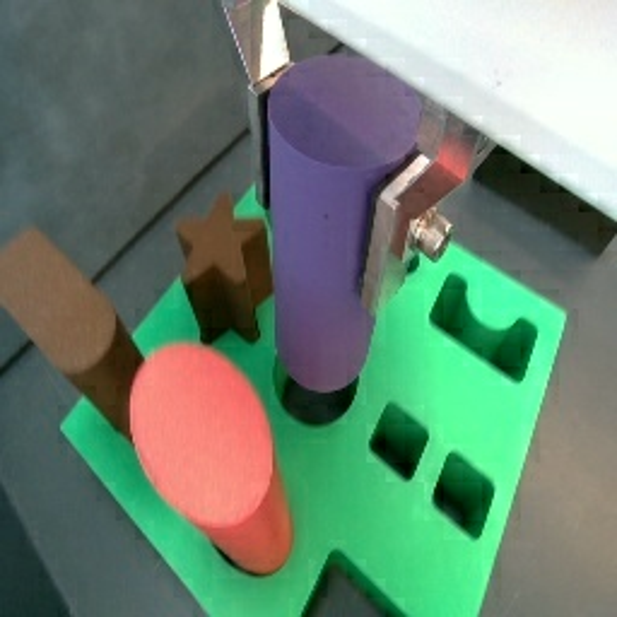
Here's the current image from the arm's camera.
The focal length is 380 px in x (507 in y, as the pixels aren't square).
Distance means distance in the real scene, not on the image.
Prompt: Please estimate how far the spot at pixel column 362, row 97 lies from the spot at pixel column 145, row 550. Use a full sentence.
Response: The spot at pixel column 145, row 550 lies at a distance from the spot at pixel column 362, row 97 of about 238 millimetres.

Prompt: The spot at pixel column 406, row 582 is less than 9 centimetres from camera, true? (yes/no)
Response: no

